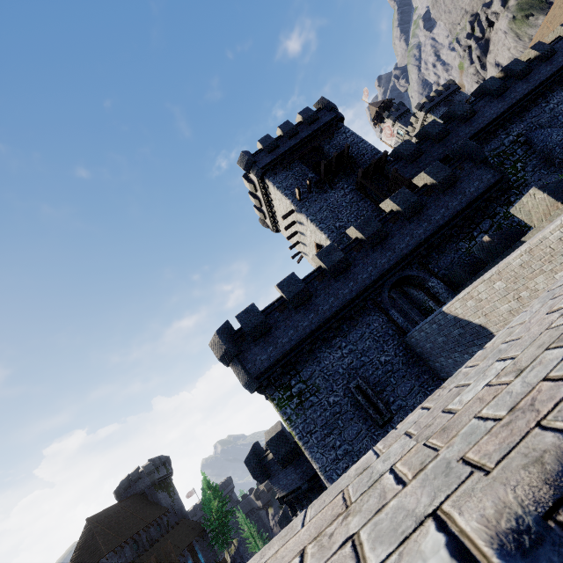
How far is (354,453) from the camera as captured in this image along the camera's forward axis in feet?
45.2

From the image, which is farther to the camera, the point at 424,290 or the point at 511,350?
the point at 424,290

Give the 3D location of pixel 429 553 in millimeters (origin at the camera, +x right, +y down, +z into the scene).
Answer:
(254, 467, 482)

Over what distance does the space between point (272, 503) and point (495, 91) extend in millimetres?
78800

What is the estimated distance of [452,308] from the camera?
9422 mm

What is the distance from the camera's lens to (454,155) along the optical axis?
19062 mm

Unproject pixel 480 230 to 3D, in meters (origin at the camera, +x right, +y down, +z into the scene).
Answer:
(12.14, -3.14, 17.16)

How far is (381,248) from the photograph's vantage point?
56.1ft

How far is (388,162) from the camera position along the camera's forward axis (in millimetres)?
23734

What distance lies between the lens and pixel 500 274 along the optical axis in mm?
6852

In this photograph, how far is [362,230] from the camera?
675 inches

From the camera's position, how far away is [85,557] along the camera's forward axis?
35.9 m

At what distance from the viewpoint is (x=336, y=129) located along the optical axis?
26.7 meters

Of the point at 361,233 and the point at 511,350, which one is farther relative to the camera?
the point at 361,233

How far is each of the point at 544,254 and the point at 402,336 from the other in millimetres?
10613

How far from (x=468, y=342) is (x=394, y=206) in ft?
34.1

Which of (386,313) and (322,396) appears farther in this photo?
(386,313)

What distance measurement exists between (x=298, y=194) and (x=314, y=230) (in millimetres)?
3345

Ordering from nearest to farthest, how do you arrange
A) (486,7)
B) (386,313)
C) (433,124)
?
1. (386,313)
2. (433,124)
3. (486,7)

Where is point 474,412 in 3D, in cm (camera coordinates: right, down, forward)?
(57, 39, 83)

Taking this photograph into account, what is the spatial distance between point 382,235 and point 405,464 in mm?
17478

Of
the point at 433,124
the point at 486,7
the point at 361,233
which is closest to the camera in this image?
the point at 361,233

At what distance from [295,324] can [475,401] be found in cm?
1537
